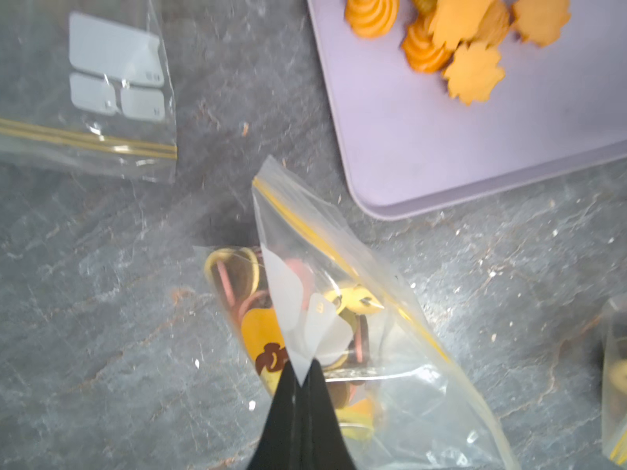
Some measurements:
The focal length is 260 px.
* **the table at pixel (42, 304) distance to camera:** 20 cm
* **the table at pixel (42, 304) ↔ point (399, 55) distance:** 35 cm
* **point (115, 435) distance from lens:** 22 cm
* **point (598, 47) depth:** 22 cm
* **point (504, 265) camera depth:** 24 cm
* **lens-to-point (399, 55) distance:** 21 cm
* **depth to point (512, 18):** 21 cm
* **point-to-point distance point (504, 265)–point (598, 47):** 18 cm
